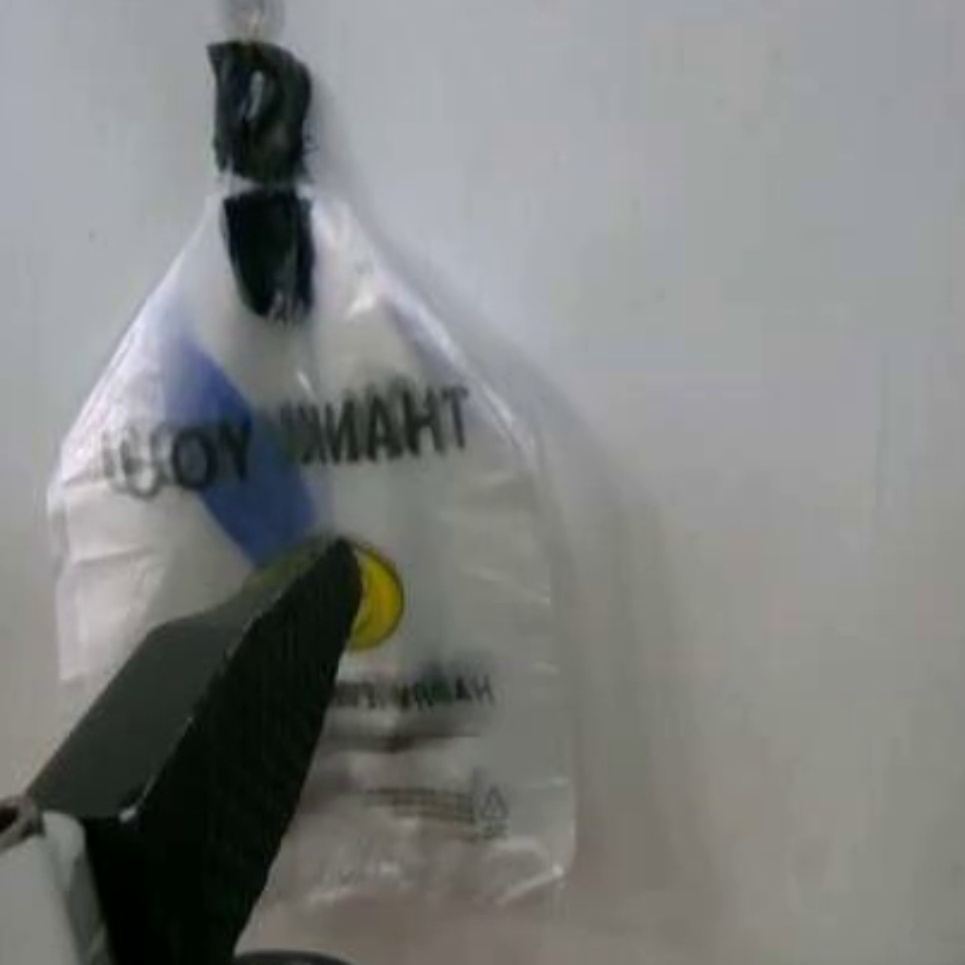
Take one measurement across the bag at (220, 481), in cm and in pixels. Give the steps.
Actual size ≈ 30.0 cm
Endpoints: (48, 494), (539, 459)
Apparent size = √((539 - 48)² + (494 - 459)²) = 492 px
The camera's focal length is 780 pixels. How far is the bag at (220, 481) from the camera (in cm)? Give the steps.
Distance from the camera = focal length × actual size / apparent size = 780 × 30.0 / 492 = 47.6 cm
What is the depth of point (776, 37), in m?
0.475
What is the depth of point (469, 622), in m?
0.511
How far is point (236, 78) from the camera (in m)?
0.460
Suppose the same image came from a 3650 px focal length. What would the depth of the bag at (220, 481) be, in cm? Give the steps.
Distance from the camera = focal length × actual size / apparent size = 3650 × 30.0 / 492 = 222.6 cm
